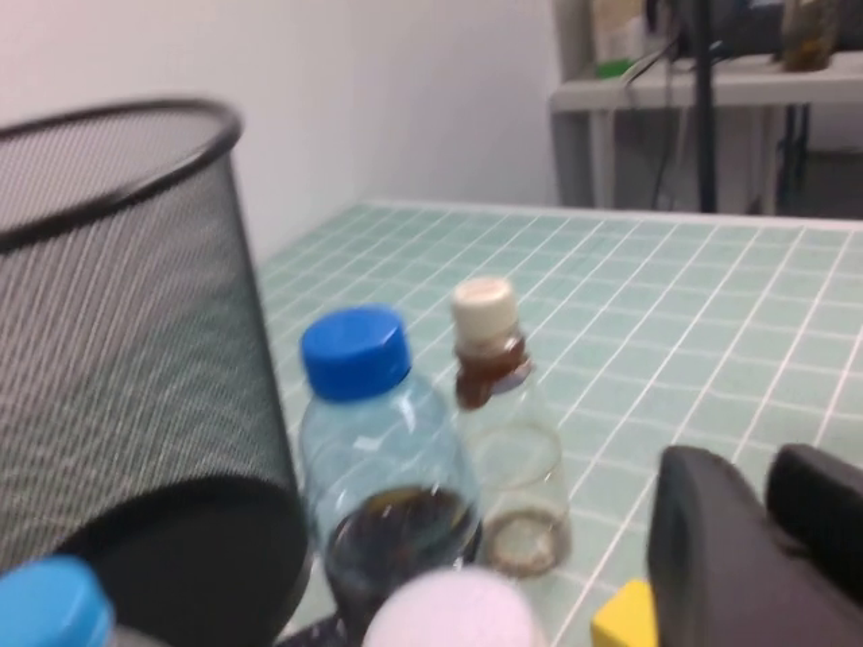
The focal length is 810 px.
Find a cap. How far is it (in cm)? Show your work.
Location: (355, 351)
Opposite edges: (305, 365), (406, 342)
Apparent size = sqrt((406 - 305)^2 + (365 - 342)^2) = 104 px
Real size ≈ 3.8 cm
Distance from the camera = focal length * real size / apparent size = 810 * 3.8 / 104 = 29.6 cm
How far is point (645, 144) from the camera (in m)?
1.571
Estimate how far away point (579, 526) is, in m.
0.473
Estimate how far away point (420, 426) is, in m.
0.310
